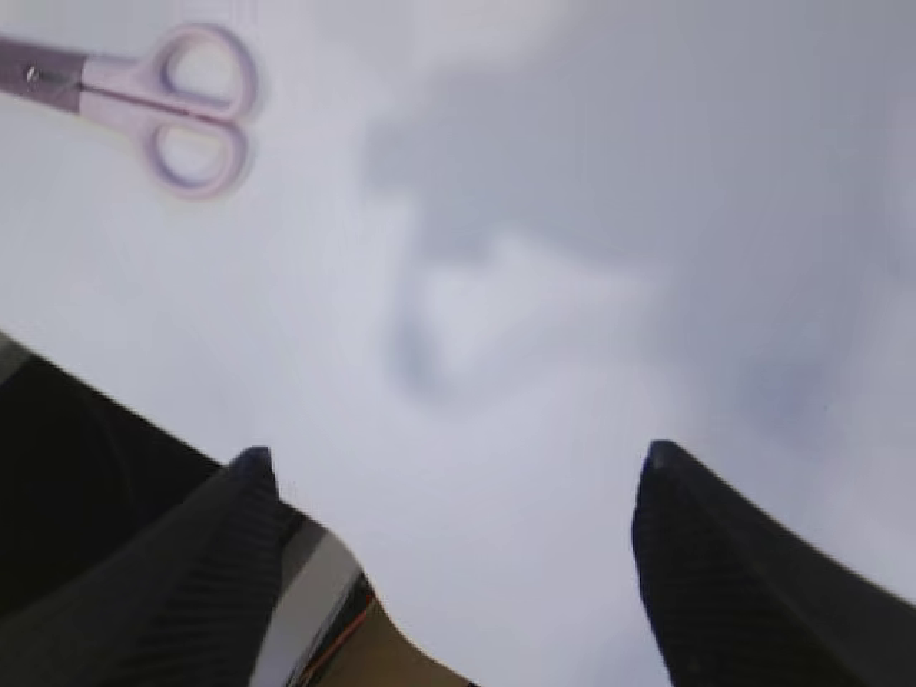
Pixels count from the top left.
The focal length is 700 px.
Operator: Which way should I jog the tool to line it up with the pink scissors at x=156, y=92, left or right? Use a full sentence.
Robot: Relative to the gripper, the pink scissors at x=156, y=92 is on the left.
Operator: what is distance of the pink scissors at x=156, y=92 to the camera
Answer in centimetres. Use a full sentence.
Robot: Measured from the camera, the pink scissors at x=156, y=92 is 23.1 cm away.
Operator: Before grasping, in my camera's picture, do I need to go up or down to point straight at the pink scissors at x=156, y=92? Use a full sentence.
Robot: Judging by the wrist camera, the tool tip reaches alignment with the pink scissors at x=156, y=92 by moving up.
